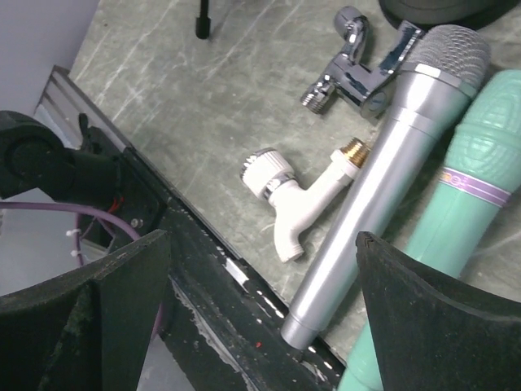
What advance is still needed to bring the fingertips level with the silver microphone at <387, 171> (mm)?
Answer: For the fingertips to be even with the silver microphone at <387, 171>, the arm must advance 73 millimetres.
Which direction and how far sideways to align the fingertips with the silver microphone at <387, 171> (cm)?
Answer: For the fingers to line up with the silver microphone at <387, 171>, the hand should shift 7.6 centimetres right.
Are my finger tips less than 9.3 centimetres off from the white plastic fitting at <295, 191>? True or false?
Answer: false
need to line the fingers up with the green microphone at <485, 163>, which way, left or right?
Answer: Compared with the jaws, the green microphone at <485, 163> is off to the right.
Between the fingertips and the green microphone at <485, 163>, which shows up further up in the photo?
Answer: In the photo, the green microphone at <485, 163> appears further up.
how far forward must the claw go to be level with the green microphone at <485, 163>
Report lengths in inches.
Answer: Along where the gripper points, the separation between its tips and the green microphone at <485, 163> is 2.0 inches.
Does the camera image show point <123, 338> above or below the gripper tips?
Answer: Point <123, 338> appears below the gripper tips in the camera image.
